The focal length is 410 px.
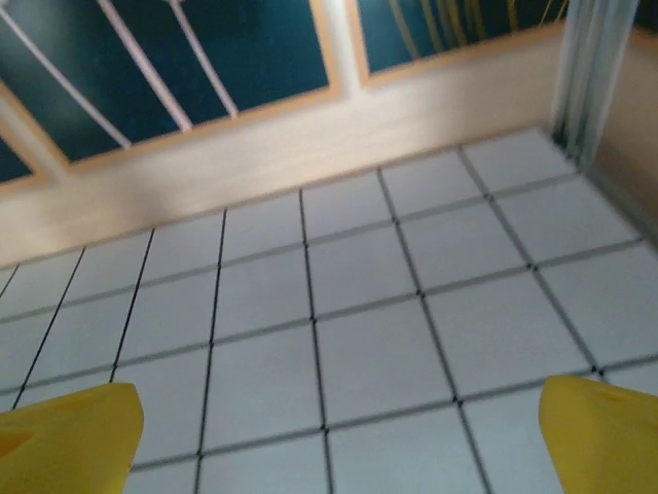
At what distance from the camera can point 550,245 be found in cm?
36.5

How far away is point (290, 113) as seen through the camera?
0.450 m

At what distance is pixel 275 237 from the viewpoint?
0.461 meters

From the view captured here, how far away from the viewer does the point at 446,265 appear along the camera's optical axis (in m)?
0.379

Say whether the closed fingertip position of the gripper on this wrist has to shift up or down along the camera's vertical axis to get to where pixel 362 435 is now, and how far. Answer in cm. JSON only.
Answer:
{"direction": "down", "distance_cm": 9.9}

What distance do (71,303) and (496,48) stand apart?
55.1cm

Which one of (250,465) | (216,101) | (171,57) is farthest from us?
(216,101)

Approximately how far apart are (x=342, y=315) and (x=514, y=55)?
1.095ft

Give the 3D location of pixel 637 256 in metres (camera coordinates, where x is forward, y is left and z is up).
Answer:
(0.338, -0.260, -0.005)

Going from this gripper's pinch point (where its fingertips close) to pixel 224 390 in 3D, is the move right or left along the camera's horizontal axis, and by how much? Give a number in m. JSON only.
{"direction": "left", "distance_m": 0.091}

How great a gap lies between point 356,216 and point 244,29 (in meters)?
0.217

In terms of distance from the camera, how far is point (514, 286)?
0.346 m

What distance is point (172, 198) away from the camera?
1.664ft

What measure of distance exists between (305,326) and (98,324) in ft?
0.775

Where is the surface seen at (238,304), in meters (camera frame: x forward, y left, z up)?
(0.407, 0.091, -0.053)

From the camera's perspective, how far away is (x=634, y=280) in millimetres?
324

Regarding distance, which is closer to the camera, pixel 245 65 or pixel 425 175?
pixel 245 65

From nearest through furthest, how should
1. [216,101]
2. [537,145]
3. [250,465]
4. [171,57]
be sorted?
1. [250,465]
2. [171,57]
3. [216,101]
4. [537,145]

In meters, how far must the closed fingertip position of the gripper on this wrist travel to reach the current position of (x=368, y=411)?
0.230

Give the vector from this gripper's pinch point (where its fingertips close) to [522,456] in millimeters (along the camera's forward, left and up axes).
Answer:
(167, -124, -98)

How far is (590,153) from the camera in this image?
45.5 cm

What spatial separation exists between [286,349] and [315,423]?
7.2 cm

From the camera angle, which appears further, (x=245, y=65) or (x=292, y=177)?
(x=292, y=177)

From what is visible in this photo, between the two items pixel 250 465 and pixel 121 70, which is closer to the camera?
pixel 250 465

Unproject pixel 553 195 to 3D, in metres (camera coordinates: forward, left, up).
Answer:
(0.406, -0.226, 0.057)

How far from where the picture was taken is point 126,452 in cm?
8.8

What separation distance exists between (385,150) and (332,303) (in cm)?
21.7
